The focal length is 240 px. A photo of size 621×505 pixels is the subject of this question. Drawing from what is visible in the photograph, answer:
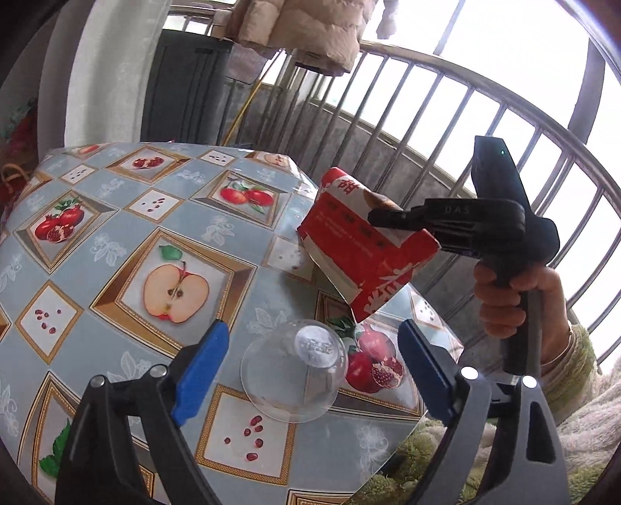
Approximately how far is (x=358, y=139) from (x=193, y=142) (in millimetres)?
812

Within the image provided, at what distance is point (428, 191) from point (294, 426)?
98.2 cm

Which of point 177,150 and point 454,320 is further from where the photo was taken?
point 454,320

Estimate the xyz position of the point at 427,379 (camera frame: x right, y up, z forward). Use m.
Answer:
(0.046, -0.046, 0.077)

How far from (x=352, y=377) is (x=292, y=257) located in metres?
0.160

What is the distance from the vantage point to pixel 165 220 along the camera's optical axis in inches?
10.27

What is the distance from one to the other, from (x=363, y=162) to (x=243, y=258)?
100.9 centimetres

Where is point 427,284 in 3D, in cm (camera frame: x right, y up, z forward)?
(54.4, -11.1, 101.4)

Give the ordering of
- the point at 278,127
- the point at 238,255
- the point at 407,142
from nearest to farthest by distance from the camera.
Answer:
the point at 238,255 < the point at 407,142 < the point at 278,127

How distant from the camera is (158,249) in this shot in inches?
8.90

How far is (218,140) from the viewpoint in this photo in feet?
4.853

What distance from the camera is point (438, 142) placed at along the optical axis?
0.746 meters

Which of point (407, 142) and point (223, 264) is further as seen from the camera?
point (407, 142)

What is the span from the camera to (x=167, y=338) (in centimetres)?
16.7

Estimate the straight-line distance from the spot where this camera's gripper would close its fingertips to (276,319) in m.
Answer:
0.103

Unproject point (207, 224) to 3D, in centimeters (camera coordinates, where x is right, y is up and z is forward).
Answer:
(-13.2, 4.7, 28.6)

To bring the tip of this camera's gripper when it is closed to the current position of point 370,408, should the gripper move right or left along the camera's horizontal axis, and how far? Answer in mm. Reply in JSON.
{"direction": "right", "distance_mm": 55}

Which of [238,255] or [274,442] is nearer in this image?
[274,442]

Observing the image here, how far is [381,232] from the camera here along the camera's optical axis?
22.1cm

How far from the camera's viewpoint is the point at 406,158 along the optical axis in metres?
0.922

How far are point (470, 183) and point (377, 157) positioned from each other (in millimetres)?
457

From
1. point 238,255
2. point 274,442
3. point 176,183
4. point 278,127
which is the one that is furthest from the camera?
point 278,127

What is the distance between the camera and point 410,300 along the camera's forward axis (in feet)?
1.063

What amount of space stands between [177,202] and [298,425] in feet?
1.014

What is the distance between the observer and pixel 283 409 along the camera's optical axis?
0.162 m

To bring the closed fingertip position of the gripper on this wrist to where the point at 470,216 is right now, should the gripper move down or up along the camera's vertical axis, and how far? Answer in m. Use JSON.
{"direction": "up", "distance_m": 0.067}

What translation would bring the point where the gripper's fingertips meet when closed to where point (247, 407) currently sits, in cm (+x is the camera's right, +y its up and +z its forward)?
(-4.8, -7.8, 2.3)
